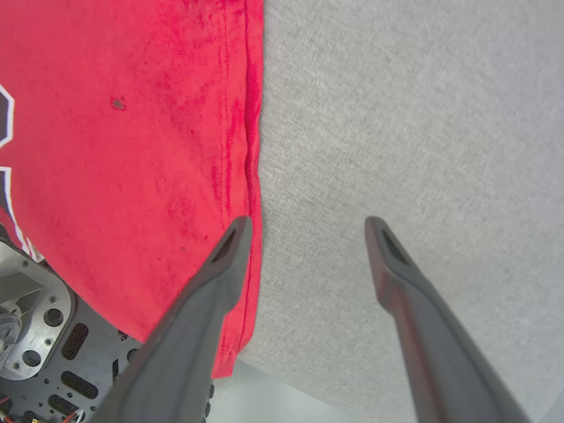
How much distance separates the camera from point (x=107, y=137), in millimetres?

Its depth is about 179 mm.

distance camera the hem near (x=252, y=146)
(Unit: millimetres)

Roughly 186 mm.

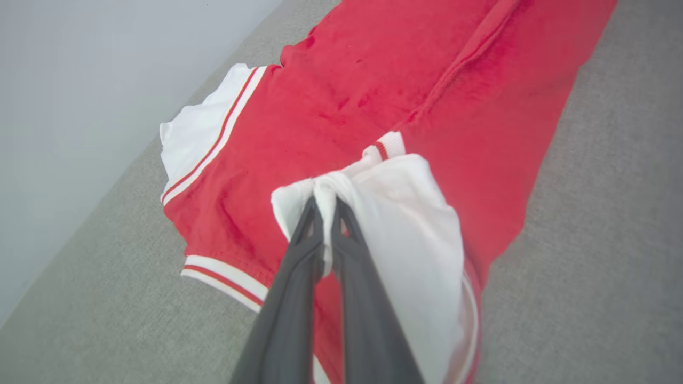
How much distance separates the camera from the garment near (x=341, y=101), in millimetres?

Its depth is about 224 mm.

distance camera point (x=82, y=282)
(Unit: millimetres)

Roughly 241 mm.

